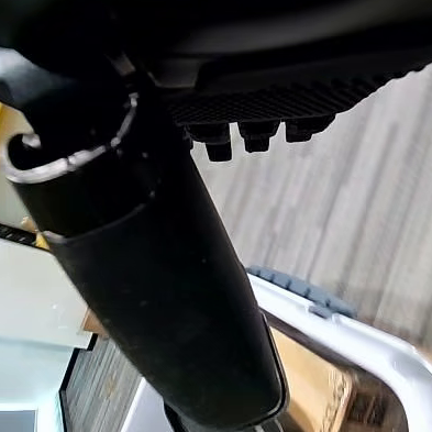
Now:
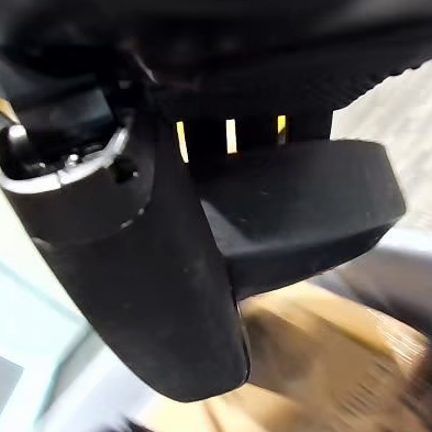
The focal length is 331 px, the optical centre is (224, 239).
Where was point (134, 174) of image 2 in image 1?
on the gripper
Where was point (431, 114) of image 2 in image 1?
hidden
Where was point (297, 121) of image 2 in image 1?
on the gripper
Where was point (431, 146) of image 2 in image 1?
hidden
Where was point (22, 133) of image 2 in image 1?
on the gripper
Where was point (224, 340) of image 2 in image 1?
on the gripper
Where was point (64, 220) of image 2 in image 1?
on the gripper
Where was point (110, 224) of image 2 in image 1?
on the gripper
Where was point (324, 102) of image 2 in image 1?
on the gripper
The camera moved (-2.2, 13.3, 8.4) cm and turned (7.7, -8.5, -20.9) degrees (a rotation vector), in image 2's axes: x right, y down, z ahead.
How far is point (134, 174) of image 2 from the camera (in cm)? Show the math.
Match in image 1: it moves with the camera, so can't triangulate
Estimated depth ≈ 6.0 cm
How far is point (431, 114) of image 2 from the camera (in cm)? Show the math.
Match in image 1: hidden, so can't triangulate
Estimated depth ≈ 124.1 cm
